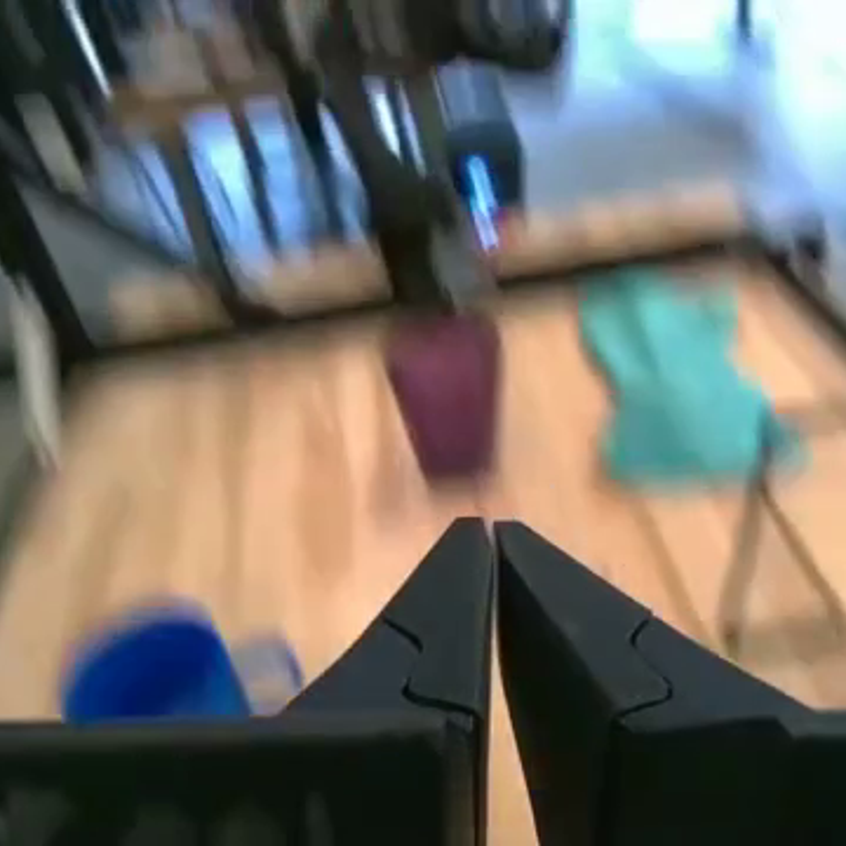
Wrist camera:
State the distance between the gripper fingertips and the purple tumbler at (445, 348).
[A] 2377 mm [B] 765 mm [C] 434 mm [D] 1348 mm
[C]
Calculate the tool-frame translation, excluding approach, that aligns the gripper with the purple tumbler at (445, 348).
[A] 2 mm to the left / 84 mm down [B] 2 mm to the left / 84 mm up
[A]
